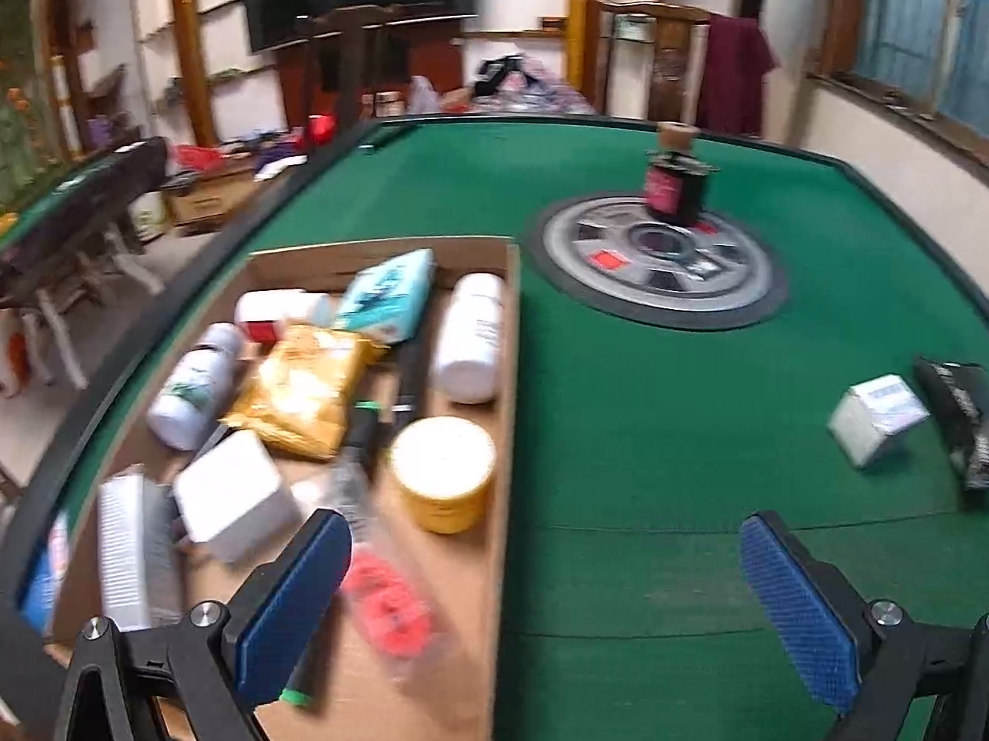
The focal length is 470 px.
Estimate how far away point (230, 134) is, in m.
2.011
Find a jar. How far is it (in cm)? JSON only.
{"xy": [443, 474], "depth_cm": 16.8}
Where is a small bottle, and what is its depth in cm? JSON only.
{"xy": [673, 180], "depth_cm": 36.7}
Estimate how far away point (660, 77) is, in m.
1.110
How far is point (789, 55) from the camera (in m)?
1.413
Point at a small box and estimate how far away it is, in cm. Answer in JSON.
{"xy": [876, 417], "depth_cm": 19.8}
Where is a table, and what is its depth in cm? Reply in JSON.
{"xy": [624, 459], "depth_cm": 22.1}
